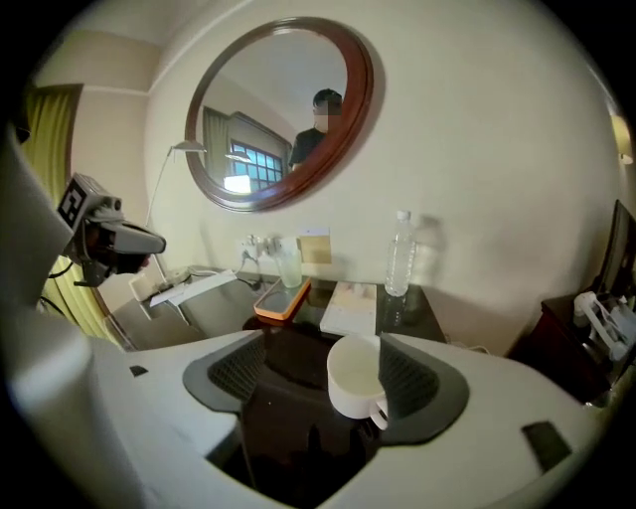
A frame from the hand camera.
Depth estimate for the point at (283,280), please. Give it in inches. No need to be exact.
about 17 inches
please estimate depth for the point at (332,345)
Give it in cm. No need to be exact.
about 27 centimetres
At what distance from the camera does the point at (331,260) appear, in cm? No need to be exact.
about 48 centimetres
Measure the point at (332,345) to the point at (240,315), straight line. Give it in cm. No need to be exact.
about 25 centimetres
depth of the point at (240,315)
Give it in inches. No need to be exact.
about 14 inches
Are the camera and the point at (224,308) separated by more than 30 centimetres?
yes
